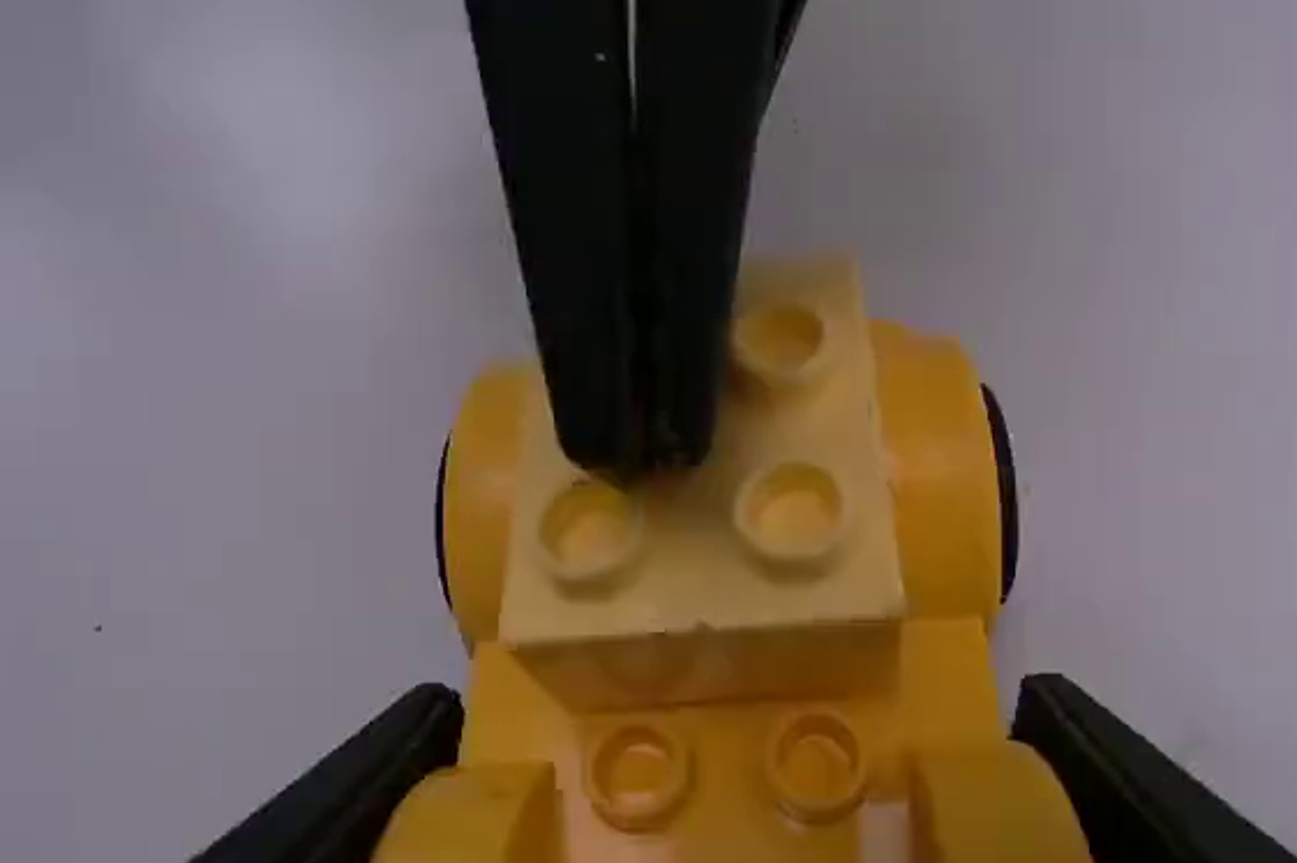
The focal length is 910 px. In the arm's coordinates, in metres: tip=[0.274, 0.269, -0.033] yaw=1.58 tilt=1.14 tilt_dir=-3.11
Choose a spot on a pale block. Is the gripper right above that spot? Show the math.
Pale block: at (693, 573)
Spot straight below the gripper: (747, 734)
Error right in the picture ≈ -0.003 m
Error up in the picture ≈ 0.003 m
Picture right, in the arm's axes = (cos(yaw), sin(yaw)) = (cos(1.58), sin(1.58)) = (-0.009, 1.000)
Picture up, in the arm's axes = (-sin(yaw), cos(yaw)) = (-1.000, -0.009)
Move = error right * picture right + error up * picture up = -0.003 * (-0.009, 1.000) + 0.003 * (-1.000, -0.009) = (-0.003, -0.003) m
Goal = tip + move = (0.274, 0.269) + (-0.003, -0.003) = (0.271, 0.266) m
Length of the move = sqrt((-0.003)^2 + (-0.003)^2) = 0.004 m
Lined up (within 0.02 m)? 0.004 < 0.02, so yes
